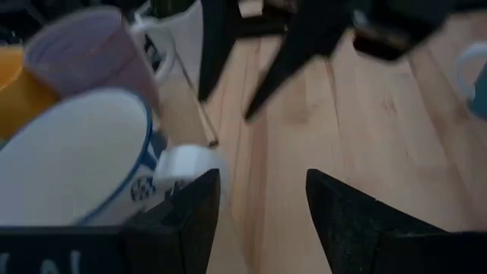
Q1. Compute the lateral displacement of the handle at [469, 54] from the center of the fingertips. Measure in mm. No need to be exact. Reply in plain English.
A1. Around 275 millimetres to the right.

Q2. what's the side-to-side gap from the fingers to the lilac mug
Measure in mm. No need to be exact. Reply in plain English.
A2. From here, 127 millimetres to the left.

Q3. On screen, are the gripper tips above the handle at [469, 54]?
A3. No.

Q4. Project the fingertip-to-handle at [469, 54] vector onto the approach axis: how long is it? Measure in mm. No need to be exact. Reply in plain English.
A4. About 235 millimetres, forward only.

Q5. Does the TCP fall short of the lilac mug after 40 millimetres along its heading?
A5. yes

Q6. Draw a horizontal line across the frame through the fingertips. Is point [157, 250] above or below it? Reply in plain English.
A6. In the frame, point [157, 250] is below the fingertips.

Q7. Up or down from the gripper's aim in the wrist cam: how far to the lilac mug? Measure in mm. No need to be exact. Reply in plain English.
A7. About 52 millimetres up.

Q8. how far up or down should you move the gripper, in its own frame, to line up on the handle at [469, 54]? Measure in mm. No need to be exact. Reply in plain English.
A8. Go 51 millimetres up.

